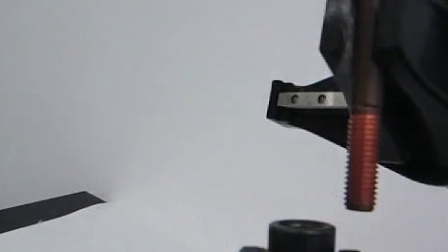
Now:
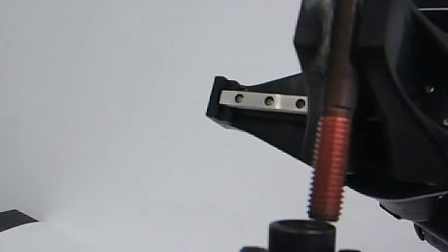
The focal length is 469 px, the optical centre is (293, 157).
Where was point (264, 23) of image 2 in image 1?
[317, 3]
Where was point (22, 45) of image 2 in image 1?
[86, 34]
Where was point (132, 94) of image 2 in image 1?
[190, 79]
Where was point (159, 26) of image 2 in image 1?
[214, 10]
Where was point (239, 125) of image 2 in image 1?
moved
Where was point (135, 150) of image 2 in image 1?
[193, 133]
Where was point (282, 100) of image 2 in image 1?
moved
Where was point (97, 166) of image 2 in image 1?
[158, 149]
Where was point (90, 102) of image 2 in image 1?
[150, 87]
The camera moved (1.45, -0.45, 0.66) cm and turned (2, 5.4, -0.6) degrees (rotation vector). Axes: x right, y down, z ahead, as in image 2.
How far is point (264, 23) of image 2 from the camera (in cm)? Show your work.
Match in image 1: (317, 3)
Lens distortion: small
Without the rotation = (317, 3) rotated by (-2, -5.4, 0.6) degrees = (274, 21)
Parallax in x = 274 − 264 = 10 px
Pixels from centre = 274 − 293 = -19 px
Depth = (focal length × move right − pixels from centre × move ahead) / parallax = (469 × 1.45 − (-19) × 0.66) / 10 = (680.05 − (-12.54)) / 10 = 692.59 / 10 = 69.3 cm
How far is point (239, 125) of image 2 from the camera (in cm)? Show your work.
Match in image 1: it moved, so can't triangulate
Depth ≈ 21.4 cm
